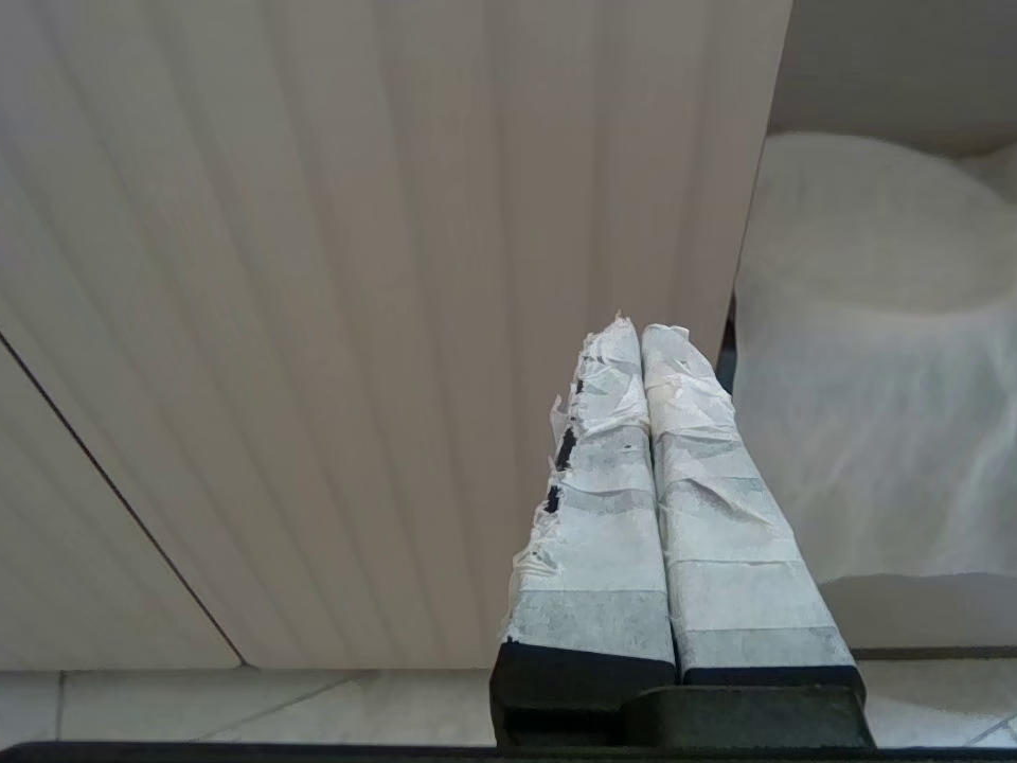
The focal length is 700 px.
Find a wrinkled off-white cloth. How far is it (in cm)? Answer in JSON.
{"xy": [997, 393], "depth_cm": 46.3}
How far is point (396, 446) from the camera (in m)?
0.459
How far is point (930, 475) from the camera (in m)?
0.515
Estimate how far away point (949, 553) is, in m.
0.581
